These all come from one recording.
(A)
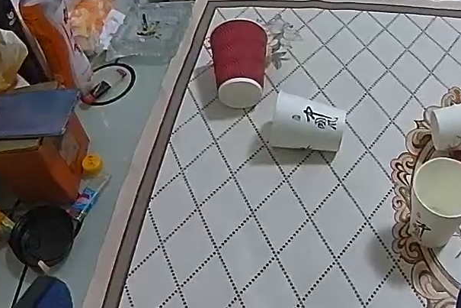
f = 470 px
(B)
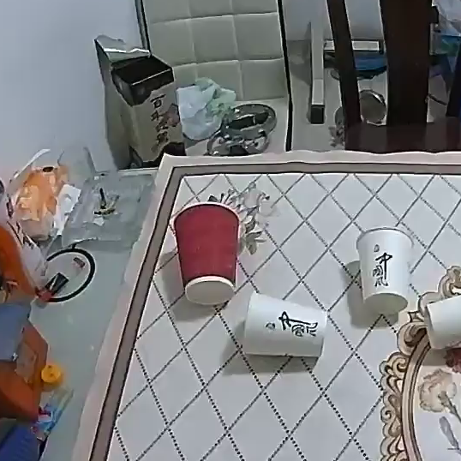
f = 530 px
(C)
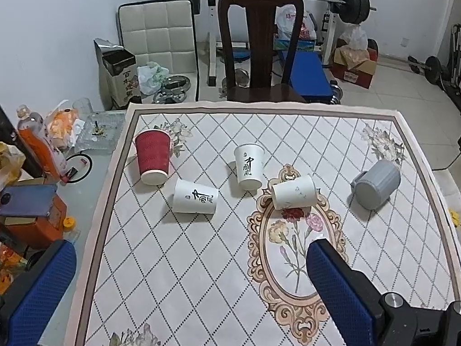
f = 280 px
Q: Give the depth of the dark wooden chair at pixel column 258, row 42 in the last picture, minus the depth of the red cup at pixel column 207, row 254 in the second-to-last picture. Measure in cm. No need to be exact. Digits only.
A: 61
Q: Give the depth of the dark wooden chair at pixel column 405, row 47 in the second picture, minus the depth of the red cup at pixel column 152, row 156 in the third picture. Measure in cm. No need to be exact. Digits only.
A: 63
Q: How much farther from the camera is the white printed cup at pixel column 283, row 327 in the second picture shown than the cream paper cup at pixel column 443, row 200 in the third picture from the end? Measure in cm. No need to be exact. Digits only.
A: 11
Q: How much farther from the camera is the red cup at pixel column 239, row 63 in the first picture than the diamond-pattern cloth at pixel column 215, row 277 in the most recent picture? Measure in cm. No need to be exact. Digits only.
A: 14
